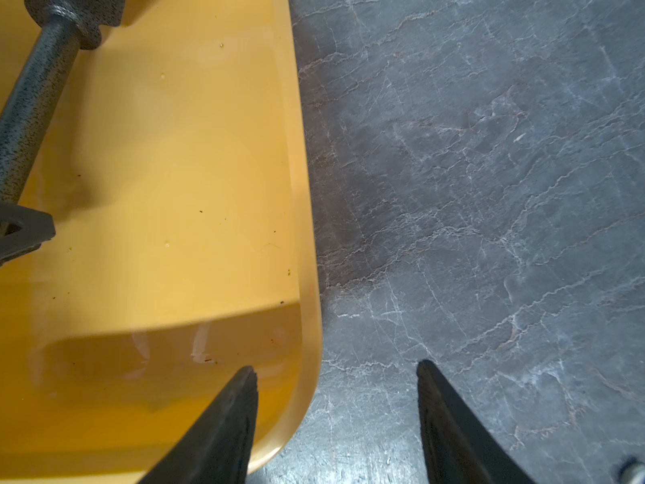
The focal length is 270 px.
Tell me the distance from the viewpoint to the surface at (132, 179).

8.8 inches.

Does the camera see the surface at (578, 447) at a greater distance than the surface at (134, 399)?

No.

Which object, the surface at (605, 286) or the surface at (30, 68), has more distance to the camera?

The surface at (30, 68).

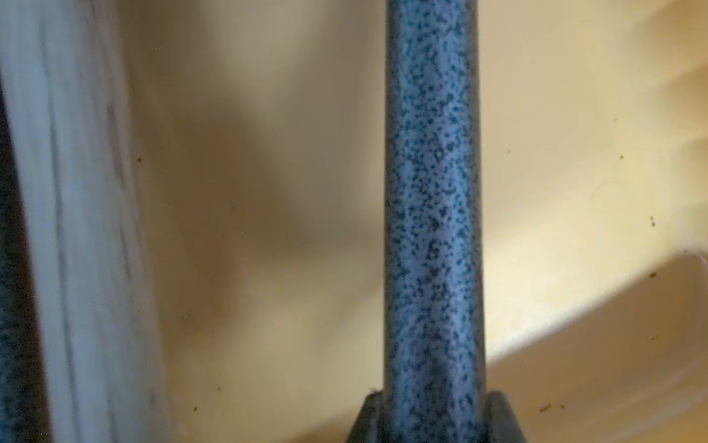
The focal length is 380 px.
Tell me the distance from the viewpoint to the surface at (75, 295).

3.6 inches.

Does the camera see the surface at (646, 220) at a greater distance than the surface at (389, 351)?

Yes.

Which object, the surface at (513, 248) or the surface at (441, 252), has more distance to the camera?

The surface at (513, 248).

